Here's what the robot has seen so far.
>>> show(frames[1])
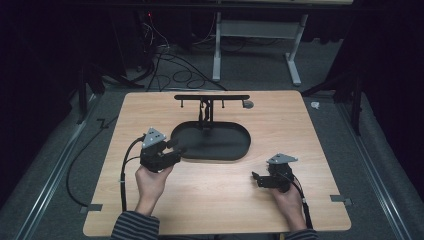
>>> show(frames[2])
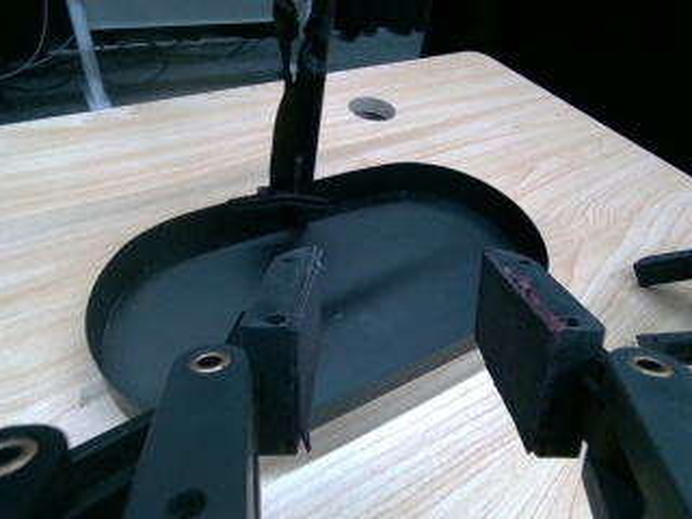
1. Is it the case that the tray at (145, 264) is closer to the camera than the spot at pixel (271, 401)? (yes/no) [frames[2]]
no
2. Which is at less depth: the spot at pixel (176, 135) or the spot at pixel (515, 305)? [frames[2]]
the spot at pixel (515, 305)
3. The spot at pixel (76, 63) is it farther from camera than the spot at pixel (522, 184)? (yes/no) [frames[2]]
yes
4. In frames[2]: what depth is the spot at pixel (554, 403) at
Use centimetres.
7.5 cm
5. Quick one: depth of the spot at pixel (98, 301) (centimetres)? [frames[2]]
25.7 cm
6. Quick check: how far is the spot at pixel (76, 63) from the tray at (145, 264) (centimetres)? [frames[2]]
185.8 cm
